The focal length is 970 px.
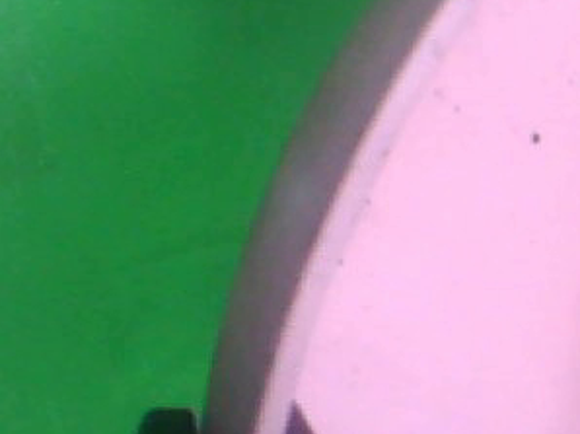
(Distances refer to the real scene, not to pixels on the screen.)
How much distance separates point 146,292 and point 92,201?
31 mm

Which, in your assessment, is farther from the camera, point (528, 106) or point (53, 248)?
point (53, 248)

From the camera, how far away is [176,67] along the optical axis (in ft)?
0.778

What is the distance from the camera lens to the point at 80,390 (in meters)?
0.241

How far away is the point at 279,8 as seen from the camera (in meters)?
0.252

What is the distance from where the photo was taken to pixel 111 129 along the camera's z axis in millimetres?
229

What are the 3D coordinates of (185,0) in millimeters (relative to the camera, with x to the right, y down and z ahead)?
(-25, -52, 234)

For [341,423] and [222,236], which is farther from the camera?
[222,236]

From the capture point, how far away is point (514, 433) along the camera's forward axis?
146 mm

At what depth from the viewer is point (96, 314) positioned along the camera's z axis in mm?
238

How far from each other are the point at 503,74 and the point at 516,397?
49 millimetres

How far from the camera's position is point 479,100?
126 mm

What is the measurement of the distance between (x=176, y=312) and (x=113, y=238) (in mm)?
30

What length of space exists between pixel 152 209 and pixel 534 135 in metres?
0.128

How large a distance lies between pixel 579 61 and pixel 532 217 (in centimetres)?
2.2

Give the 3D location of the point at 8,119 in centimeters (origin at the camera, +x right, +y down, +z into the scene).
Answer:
(-6.2, -2.2, 21.0)

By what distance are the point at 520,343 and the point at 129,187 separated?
0.120 m

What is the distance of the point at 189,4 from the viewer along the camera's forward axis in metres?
0.235

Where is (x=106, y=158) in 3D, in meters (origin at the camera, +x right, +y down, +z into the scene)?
(-0.044, -0.014, 0.230)

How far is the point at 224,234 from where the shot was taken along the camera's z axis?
26.0cm
